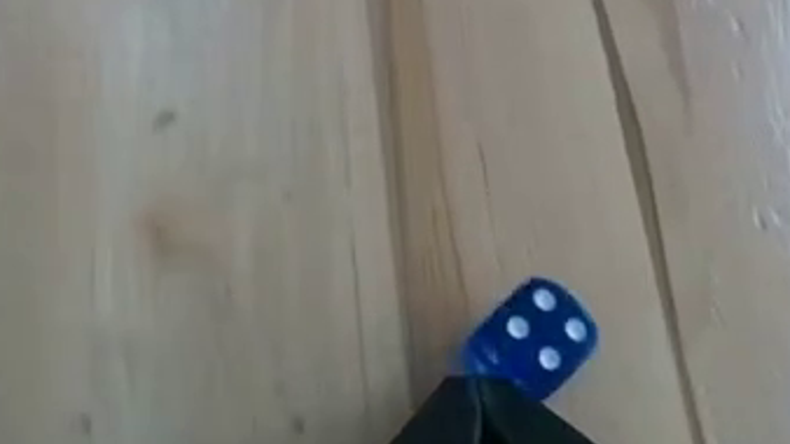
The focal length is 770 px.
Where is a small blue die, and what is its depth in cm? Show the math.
Location: (529, 344)
Edge pixels: (498, 378), (575, 300)
Span in the image = √((575 - 498)² + (378 - 300)²) = 110 px
Actual span ≈ 1.6 cm
Depth = focal length · actual span / span in the image = 770 · 1.6 / 110 = 11.2 cm
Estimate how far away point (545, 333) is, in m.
0.107
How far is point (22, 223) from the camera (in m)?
0.109
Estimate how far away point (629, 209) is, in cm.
12.9
